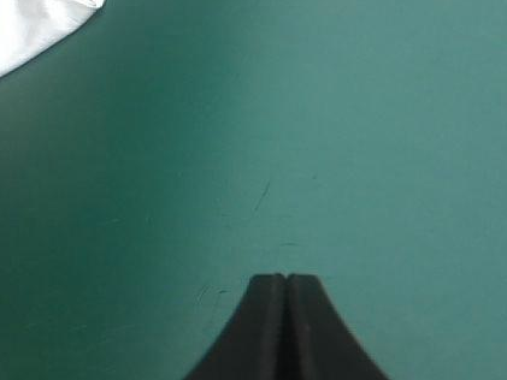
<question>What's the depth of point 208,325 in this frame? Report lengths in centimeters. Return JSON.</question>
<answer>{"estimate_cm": 40.5}</answer>
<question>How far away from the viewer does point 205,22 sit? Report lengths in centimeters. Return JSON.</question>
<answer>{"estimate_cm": 50.8}</answer>
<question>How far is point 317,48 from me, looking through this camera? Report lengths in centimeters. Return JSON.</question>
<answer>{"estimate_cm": 49.1}</answer>
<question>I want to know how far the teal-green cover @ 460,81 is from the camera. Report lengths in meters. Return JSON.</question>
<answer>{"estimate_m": 0.470}</answer>
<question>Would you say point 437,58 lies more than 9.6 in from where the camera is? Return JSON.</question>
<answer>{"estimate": true}</answer>
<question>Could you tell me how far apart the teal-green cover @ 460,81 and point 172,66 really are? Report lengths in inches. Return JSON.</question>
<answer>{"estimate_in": 9.2}</answer>
